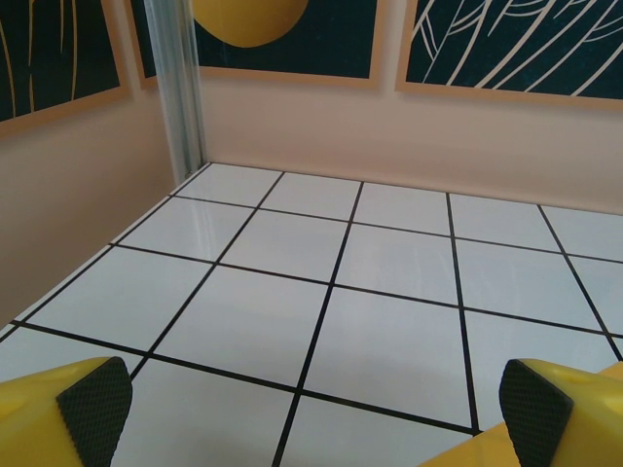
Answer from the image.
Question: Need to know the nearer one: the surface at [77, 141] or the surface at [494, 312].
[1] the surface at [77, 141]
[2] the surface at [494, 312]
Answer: 2

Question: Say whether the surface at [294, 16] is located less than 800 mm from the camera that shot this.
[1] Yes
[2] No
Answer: 1

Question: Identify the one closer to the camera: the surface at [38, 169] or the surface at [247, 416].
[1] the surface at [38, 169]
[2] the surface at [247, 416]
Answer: 2

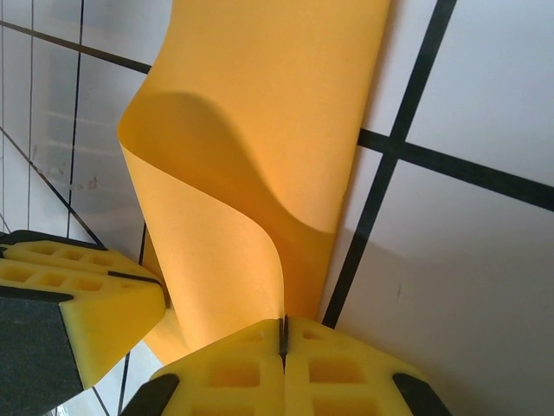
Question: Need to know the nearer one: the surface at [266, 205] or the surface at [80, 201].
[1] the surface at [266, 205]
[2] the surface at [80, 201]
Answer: 1

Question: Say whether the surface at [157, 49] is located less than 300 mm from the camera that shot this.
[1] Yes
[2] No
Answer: 1

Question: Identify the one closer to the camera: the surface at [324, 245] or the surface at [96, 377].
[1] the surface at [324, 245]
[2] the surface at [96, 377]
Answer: 1

